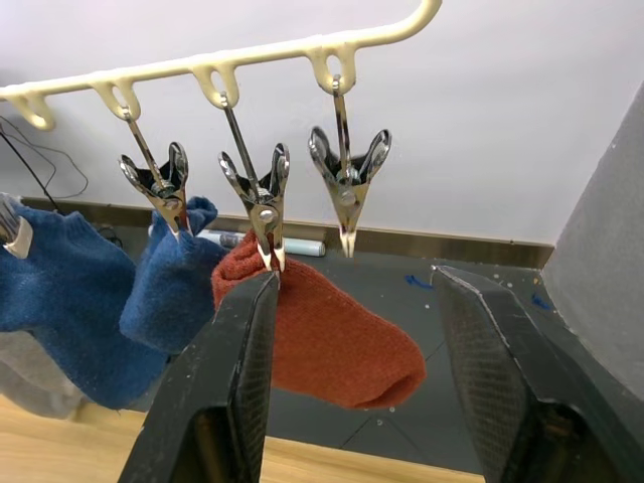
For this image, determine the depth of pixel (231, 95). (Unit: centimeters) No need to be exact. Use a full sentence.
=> From the lens, pixel (231, 95) is about 16 cm away.
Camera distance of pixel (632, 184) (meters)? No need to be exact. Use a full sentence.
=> In camera coordinates, pixel (632, 184) has a depth of 0.75 m.
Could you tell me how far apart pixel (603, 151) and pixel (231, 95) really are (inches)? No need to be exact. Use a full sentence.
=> The distance of pixel (603, 151) from pixel (231, 95) is about 37 in.
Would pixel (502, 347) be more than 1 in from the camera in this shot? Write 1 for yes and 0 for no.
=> 1
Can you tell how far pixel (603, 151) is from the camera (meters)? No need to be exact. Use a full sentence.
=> The distance from the camera to pixel (603, 151) is 0.84 m.
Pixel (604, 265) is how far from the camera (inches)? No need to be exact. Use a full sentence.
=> The distance between the lens and pixel (604, 265) is 33 in.
